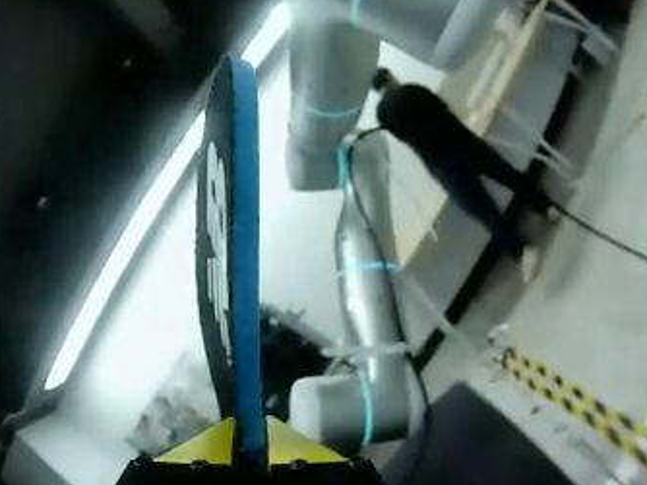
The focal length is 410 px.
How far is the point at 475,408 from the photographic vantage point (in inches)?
27.70

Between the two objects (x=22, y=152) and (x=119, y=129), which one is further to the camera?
(x=119, y=129)

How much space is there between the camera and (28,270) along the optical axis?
2.797m

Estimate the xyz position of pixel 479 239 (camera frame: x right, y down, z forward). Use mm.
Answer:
(1259, -34, 3128)

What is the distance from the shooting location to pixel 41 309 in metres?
2.833

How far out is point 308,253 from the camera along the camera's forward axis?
10.153 feet

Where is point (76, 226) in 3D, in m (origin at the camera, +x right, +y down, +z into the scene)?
(-1.993, -0.157, 2.896)

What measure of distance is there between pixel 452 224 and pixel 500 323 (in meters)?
0.966

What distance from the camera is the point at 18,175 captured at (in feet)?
7.421

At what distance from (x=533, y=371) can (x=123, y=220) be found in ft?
9.107

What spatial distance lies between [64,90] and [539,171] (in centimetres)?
375.1

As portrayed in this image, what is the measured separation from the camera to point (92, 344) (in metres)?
3.245

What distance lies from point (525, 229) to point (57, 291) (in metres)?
3.790

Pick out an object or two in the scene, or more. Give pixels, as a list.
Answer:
- insole (229, 257)

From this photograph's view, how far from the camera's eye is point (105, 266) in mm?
2680

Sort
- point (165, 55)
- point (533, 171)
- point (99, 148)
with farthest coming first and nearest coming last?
point (533, 171), point (99, 148), point (165, 55)

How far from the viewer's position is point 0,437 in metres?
2.534
